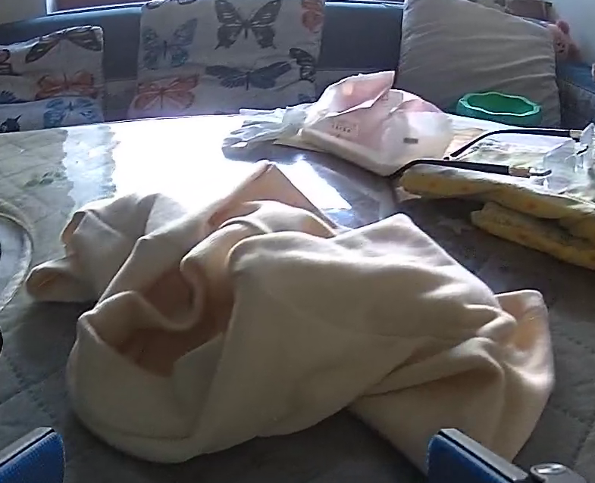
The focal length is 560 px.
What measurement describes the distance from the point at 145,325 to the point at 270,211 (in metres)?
0.079

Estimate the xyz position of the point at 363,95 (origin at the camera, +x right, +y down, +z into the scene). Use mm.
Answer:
(59, -129, 485)

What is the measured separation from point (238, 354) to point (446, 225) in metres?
0.238

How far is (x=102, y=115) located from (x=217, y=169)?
1.456m

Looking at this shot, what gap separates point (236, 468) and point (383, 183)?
11.85 inches

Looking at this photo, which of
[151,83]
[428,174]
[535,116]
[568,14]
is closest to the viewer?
[428,174]

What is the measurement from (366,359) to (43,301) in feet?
0.605

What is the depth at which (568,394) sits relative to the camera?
0.239 m

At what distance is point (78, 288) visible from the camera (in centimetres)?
28.1

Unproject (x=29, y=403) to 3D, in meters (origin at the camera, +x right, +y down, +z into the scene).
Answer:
(-0.117, 0.070, 0.220)

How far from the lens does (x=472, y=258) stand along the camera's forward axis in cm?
34.8

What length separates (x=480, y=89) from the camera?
1.777 m

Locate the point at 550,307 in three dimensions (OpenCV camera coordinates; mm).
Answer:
(147, 35, 302)

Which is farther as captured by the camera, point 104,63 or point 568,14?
point 568,14

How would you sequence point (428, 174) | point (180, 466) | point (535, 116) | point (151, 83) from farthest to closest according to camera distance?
1. point (151, 83)
2. point (535, 116)
3. point (428, 174)
4. point (180, 466)

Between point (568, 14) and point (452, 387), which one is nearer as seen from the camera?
point (452, 387)

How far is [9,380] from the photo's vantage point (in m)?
0.232

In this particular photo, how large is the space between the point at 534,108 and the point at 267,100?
0.825 m

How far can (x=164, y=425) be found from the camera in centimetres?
20.4

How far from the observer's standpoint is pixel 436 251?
283 mm

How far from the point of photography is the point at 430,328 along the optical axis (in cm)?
21.7

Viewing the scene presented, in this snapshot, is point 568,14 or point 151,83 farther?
point 568,14

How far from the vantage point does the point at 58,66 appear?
1677 millimetres
